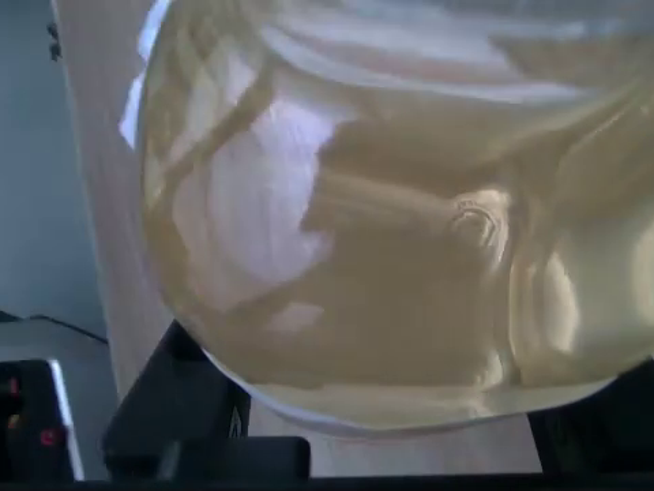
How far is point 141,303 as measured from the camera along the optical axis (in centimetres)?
35.1

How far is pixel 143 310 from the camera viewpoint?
0.349 metres

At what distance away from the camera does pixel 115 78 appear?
0.398 metres

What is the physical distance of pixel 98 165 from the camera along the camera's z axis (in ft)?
1.209
